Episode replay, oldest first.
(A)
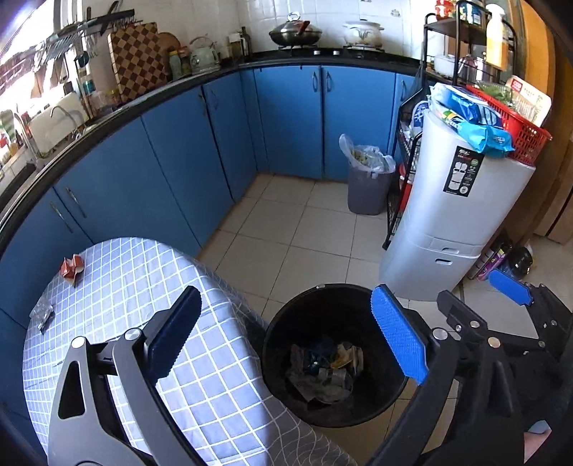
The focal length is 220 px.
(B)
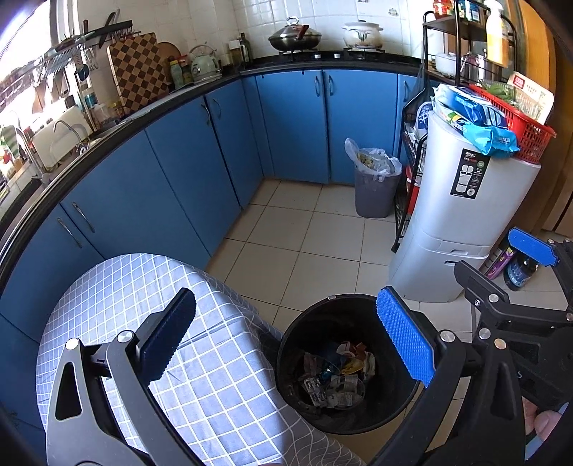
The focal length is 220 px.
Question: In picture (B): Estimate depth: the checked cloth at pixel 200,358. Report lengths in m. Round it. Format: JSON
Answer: {"value_m": 0.22}

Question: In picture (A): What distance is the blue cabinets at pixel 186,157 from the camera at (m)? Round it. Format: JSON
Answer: {"value_m": 0.83}

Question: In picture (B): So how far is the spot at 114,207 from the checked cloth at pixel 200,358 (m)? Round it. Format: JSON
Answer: {"value_m": 0.57}

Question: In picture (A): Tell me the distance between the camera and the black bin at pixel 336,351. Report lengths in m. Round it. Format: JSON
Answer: {"value_m": 0.44}

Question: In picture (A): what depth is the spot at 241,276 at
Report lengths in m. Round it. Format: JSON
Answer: {"value_m": 0.98}

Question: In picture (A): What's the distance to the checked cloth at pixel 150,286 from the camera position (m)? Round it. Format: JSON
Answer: {"value_m": 0.27}

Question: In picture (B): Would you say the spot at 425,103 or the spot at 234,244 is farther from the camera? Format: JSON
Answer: {"value": "spot at 234,244"}

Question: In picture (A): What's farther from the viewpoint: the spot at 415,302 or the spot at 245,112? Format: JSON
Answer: {"value": "spot at 245,112"}

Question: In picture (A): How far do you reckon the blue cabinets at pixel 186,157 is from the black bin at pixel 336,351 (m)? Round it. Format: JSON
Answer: {"value_m": 0.88}

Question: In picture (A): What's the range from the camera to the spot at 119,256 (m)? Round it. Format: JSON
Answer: {"value_m": 0.32}

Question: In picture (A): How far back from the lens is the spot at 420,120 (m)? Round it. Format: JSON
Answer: {"value_m": 0.54}

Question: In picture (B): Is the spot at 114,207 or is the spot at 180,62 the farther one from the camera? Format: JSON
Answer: {"value": "spot at 180,62"}

